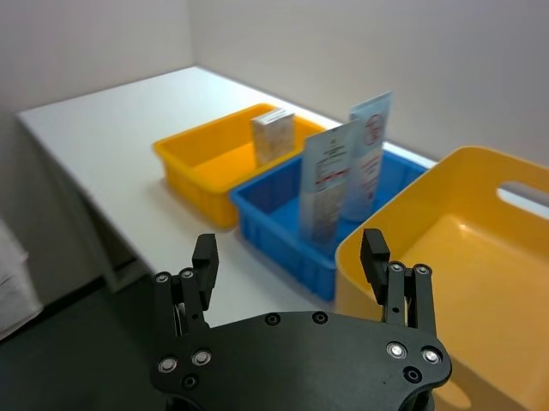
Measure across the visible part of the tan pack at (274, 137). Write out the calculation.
True size ≈ 6.9 cm
Endpoints: (252, 137), (294, 137)
Size in the image = 294 - 252 = 42 px
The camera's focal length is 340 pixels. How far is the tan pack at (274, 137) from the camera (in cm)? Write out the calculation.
Distance = focal length * true size / size in the image = 340 * 6.9 / 42 = 55.9 cm
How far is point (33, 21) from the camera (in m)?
0.745
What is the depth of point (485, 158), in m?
0.422
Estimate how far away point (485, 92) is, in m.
0.512
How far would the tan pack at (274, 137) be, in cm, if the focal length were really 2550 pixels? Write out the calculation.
Distance = focal length * true size / size in the image = 2550 * 6.9 / 42 = 418.9 cm
